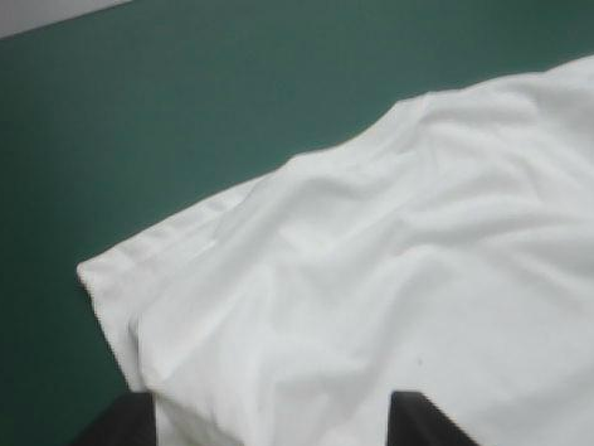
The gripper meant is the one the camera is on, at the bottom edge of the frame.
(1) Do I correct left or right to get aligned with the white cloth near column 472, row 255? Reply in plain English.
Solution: That's right.
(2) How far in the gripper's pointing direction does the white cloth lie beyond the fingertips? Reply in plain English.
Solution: Roughly 34.9 centimetres.
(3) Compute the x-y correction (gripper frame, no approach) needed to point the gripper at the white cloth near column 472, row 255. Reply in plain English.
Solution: Go 15.6 centimetres to the right and 8.6 centimetres down.
